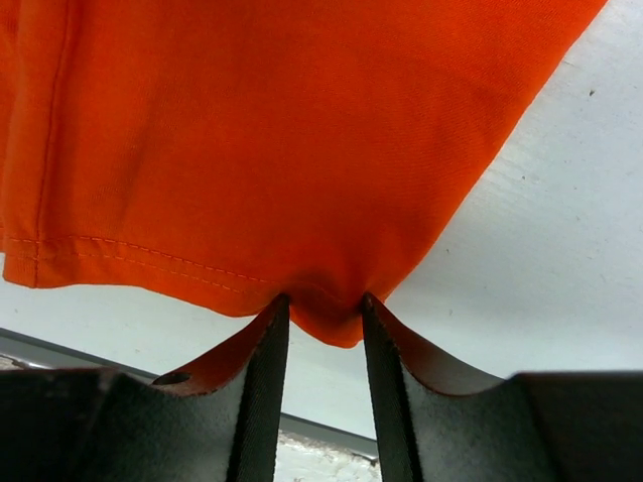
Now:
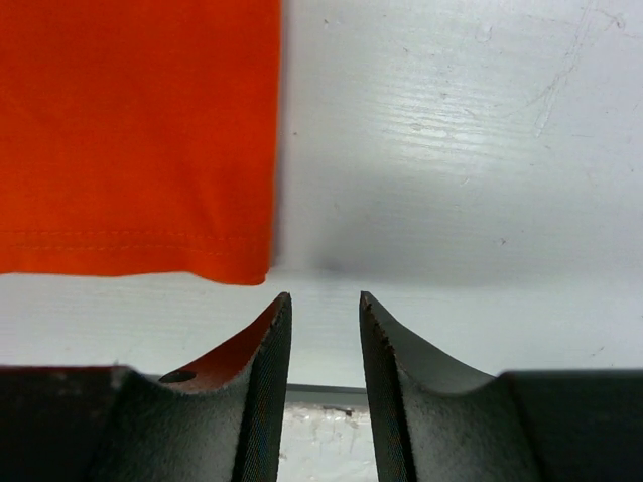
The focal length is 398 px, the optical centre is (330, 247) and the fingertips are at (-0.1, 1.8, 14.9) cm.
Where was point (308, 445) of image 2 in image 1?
[326, 478]
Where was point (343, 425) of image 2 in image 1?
[365, 471]
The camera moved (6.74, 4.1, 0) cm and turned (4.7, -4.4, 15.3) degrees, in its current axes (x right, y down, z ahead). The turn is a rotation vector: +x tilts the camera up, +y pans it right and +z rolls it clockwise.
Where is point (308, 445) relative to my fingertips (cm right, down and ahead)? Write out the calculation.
Match in image 1: (326, 478)
Lens distortion: small
Corrected for the turn = (326, 478) rotated by (-4.7, 4.4, -15.3) degrees = (426, 514)
Parallax in x = 426 - 308 = 118 px
Pixels from centre = 426 - 330 = 96 px
Depth = (focal length × move right - pixels from centre × move ahead) / parallax = (398 × 6.74 - 96 × 0) / 118 = (2682.52 - 0) / 118 = 2682.52 / 118 = 22.7 cm
Right of the camera = (x - centre x) × depth / focal length = (308 - 330) × 22.7 / 398 = -1.3 cm
Down from the camera = (y - centre y) × depth / focal length = (445 - 247) × 22.7 / 398 = 11.3 cm
Offset = (right, down, depth) - fingertips = (-1.3, 11.3, 22.7) - (-0.1, 1.8, 14.9) = (-1.2, 9.5, 7.8) cm
Is that point where the fingertips would close? no
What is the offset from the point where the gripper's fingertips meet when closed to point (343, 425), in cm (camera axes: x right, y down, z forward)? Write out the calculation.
Match in image 1: (365, 471)
Lens distortion: small
Corrected for the turn = (365, 471) rotated by (-4.7, 4.4, -15.3) degrees = (465, 497)
Parallax in x = 465 - 343 = 122 px
Pixels from centre = 465 - 330 = 135 px
Depth = (focal length × move right - pixels from centre × move ahead) / parallax = (398 × 6.74 - 135 × 0) / 122 = (2682.52 - 0) / 122 = 2682.52 / 122 = 22.0 cm
Right of the camera = (x - centre x) × depth / focal length = (343 - 330) × 22.0 / 398 = 0.7 cm
Down from the camera = (y - centre y) × depth / focal length = (425 - 247) × 22.0 / 398 = 9.8 cm
Offset = (right, down, depth) - fingertips = (0.7, 9.8, 22.0) - (-0.1, 1.8, 14.9) = (0.8, 8.0, 7.1) cm
Is that point where the fingertips would close? no
